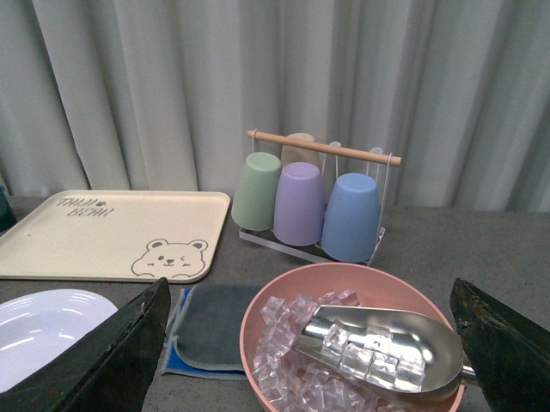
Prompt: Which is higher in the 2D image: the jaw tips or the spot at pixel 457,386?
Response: The jaw tips

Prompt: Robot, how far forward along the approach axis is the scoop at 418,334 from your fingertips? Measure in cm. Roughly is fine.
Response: About 14 cm

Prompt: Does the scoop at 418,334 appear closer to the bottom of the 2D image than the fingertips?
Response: Yes

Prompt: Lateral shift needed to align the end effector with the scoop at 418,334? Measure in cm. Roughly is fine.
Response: Right by 12 cm

